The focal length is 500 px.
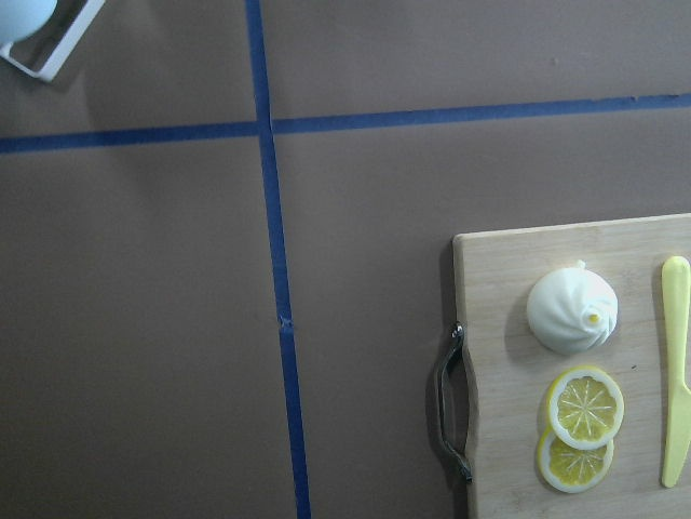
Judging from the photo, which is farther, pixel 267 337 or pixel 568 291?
pixel 267 337

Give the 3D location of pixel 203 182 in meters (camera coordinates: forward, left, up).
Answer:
(0.331, 0.094, 0.053)

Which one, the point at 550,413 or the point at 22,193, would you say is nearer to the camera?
the point at 22,193

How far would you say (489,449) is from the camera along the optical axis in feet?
1.161

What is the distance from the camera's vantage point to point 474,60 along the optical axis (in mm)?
345

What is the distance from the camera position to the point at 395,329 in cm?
35.5

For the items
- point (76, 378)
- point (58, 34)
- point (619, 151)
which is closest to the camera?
point (58, 34)

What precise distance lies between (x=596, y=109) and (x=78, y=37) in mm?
350

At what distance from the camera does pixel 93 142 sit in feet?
1.051

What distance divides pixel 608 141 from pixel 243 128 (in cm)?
25.8

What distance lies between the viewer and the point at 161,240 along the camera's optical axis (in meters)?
0.331

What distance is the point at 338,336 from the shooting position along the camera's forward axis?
35.0cm

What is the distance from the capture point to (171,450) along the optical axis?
0.344 meters

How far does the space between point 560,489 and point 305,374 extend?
0.200 meters

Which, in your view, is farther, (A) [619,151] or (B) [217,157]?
(A) [619,151]

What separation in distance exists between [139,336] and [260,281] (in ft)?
0.287

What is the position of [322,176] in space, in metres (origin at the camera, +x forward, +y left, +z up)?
(0.339, 0.016, 0.058)

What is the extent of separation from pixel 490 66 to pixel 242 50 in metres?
0.168

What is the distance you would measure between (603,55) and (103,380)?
0.412 meters

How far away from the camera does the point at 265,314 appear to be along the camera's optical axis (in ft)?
1.126

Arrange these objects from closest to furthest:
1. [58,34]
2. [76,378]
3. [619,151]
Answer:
[58,34] < [76,378] < [619,151]

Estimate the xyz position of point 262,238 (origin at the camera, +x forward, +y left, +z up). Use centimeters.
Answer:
(33.8, 5.6, 1.6)

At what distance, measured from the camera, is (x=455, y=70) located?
0.344 metres
